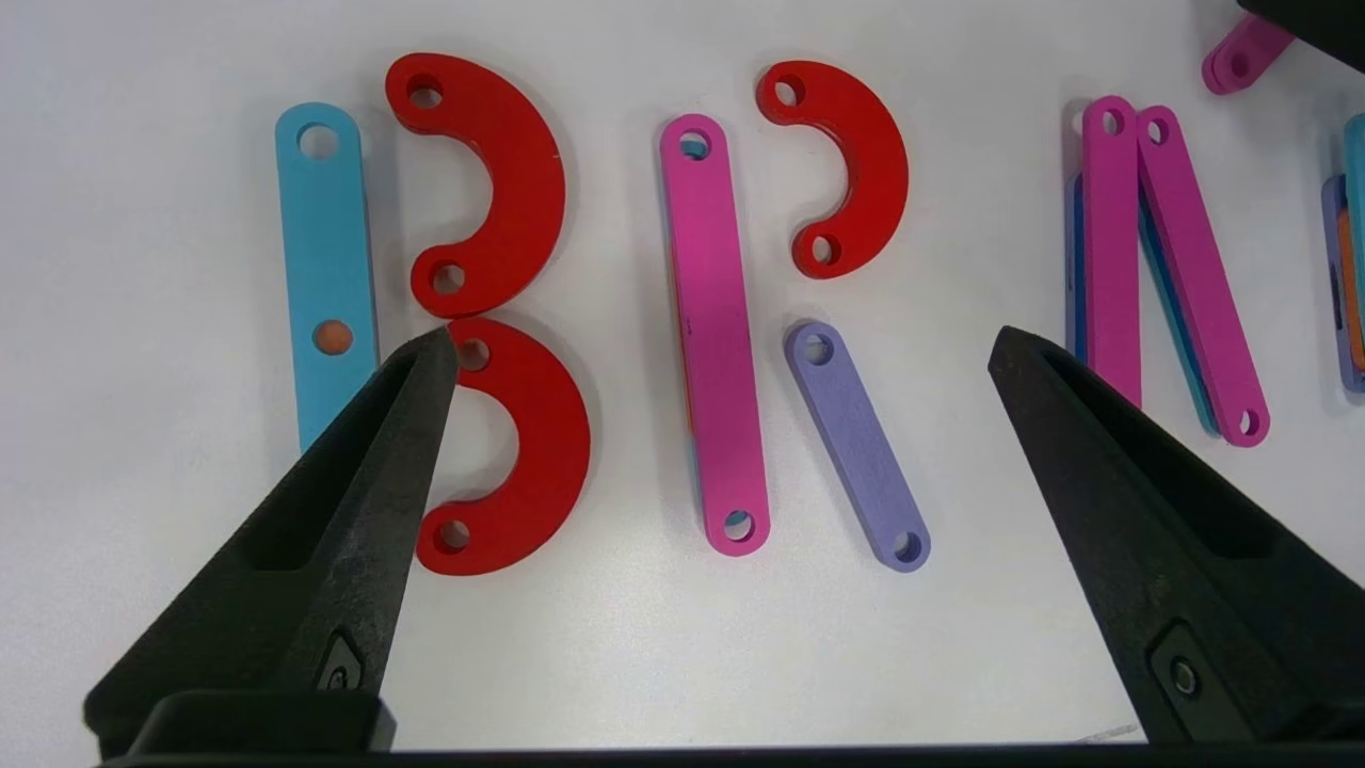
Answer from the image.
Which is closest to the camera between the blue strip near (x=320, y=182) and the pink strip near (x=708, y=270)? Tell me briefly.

I'd say the blue strip.

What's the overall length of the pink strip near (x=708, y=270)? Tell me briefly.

I make the pink strip near (x=708, y=270) about 13.3 cm.

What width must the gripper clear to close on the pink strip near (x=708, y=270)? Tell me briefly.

Around 2.1 cm, I'd say.

